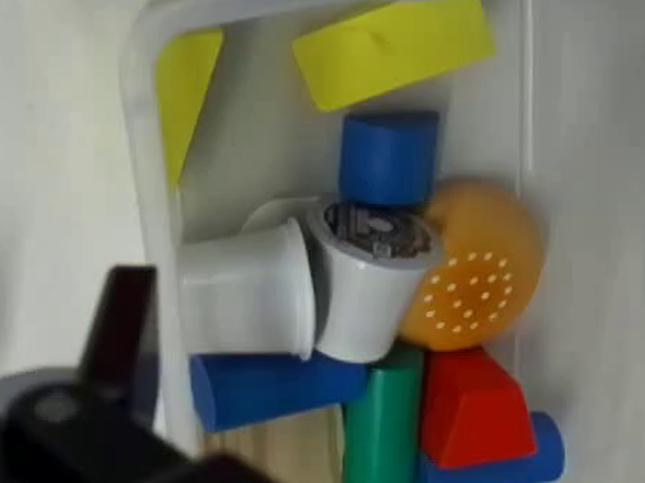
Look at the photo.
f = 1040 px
Estimate the camera's range to the small white cup near 247,275. -> approximately 355 millimetres
the small white cup near 247,275, width -> approximately 46 millimetres
